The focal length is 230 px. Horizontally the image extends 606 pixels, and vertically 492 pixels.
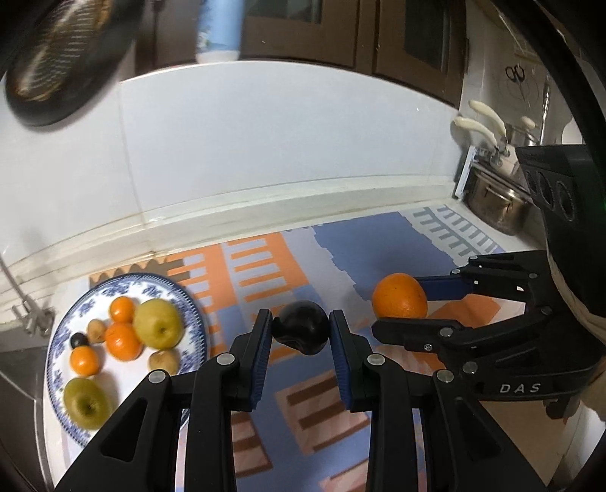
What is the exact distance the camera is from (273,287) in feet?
0.86

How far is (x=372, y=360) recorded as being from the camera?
0.258 feet

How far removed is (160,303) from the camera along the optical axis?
0.579 feet

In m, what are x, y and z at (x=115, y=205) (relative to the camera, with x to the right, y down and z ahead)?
(-0.250, -0.070, 0.237)

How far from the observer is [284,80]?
23.7cm

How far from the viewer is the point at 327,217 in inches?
14.95

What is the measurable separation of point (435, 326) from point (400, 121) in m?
0.39

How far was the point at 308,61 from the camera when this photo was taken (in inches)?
11.05

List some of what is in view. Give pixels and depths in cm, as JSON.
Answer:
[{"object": "steel pot", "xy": [496, 200], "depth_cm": 39.8}, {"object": "orange", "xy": [399, 295], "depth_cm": 14.0}, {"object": "dark plum", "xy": [300, 332], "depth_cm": 11.3}, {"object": "white backsplash", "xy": [264, 151], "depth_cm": 29.4}, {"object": "larger", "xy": [157, 323], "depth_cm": 16.5}, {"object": "foam mat", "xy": [264, 276], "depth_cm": 27.4}]

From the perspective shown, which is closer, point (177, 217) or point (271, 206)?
point (177, 217)

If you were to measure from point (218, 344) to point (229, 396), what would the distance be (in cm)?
14.9

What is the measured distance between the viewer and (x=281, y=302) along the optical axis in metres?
0.25

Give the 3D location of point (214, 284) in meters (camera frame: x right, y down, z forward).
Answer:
(-0.100, 0.032, 0.257)

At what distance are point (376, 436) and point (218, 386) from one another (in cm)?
5.1

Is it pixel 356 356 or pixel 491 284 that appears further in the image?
pixel 491 284

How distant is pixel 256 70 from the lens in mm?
215

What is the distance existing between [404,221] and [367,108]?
0.21 meters

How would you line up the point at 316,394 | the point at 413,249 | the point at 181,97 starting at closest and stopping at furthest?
the point at 316,394 < the point at 181,97 < the point at 413,249
